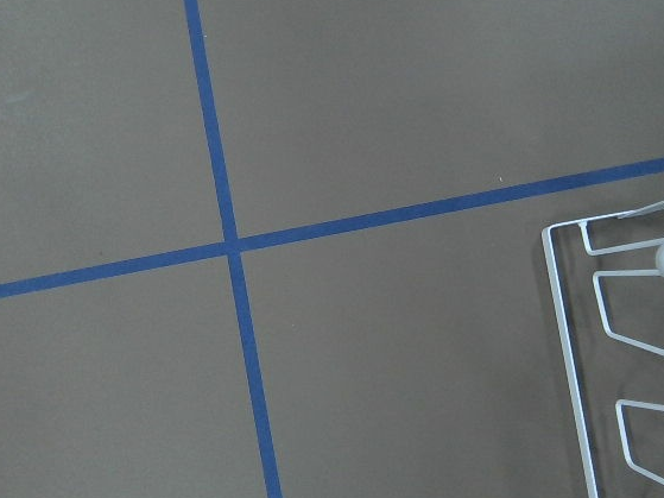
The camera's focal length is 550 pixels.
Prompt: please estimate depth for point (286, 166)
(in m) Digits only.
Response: 0.408

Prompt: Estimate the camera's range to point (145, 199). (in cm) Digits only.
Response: 41.3

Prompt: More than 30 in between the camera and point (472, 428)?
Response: no

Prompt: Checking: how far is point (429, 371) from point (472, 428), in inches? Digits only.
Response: 1.9

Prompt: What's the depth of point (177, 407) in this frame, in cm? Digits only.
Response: 39.9

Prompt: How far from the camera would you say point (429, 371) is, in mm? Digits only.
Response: 388

